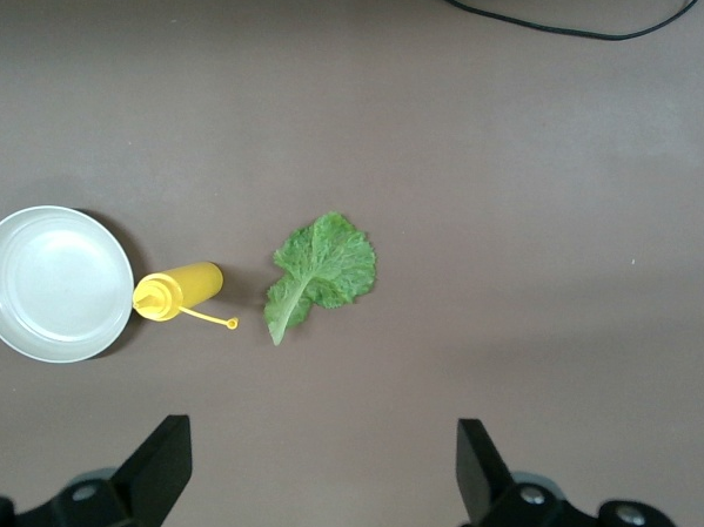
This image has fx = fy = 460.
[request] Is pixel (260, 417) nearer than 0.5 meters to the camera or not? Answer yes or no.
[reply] no
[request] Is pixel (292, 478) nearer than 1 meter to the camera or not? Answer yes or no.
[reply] yes
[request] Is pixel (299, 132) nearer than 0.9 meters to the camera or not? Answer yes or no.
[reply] yes
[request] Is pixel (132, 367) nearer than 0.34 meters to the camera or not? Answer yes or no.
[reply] no
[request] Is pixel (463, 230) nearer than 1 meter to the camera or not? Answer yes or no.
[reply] yes
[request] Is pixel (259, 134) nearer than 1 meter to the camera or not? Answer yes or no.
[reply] yes
